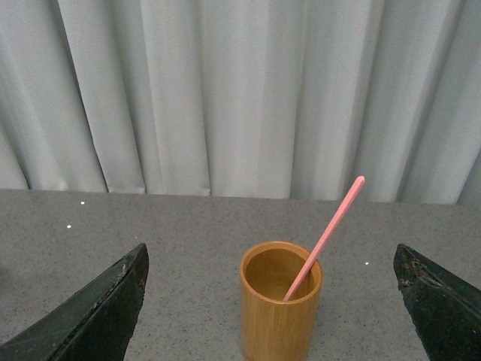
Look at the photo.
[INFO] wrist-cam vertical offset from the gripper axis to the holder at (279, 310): 166 mm down
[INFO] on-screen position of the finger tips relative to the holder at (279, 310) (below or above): above
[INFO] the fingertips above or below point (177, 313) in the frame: above
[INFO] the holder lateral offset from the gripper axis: 27 mm right
